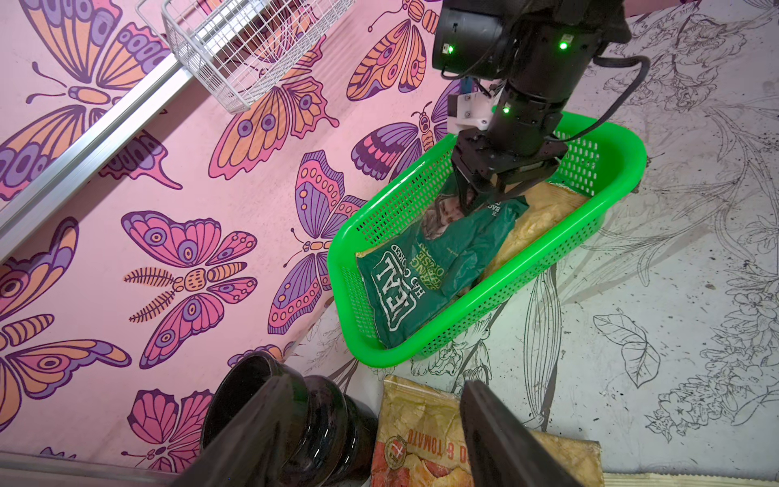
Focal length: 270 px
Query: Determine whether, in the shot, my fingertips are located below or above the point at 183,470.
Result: above
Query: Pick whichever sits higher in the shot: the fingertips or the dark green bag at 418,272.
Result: the dark green bag at 418,272
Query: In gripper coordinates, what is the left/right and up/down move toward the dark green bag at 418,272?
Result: right by 2.1 inches, then down by 4.5 inches
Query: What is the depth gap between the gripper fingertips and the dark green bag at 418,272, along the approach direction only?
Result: 9.5 inches
